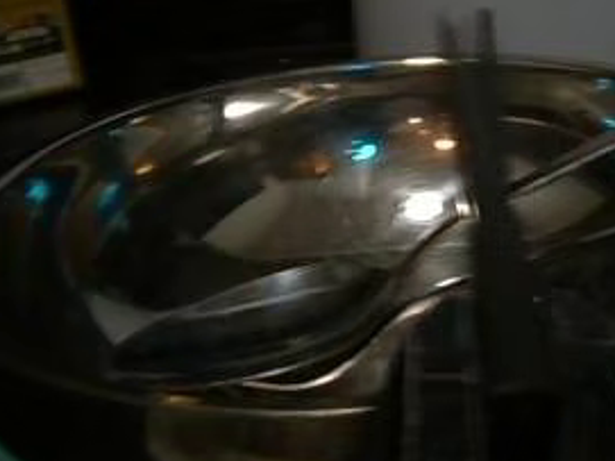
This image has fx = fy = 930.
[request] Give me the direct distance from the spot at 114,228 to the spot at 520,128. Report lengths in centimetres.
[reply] 10.3
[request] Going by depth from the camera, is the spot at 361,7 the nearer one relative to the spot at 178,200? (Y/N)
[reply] N
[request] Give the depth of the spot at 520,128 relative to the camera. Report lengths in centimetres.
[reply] 23.1
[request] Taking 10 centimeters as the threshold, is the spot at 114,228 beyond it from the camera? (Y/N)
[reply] Y
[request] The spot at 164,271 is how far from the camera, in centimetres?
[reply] 22.1
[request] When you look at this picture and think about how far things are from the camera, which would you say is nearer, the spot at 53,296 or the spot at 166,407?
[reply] spot at 166,407
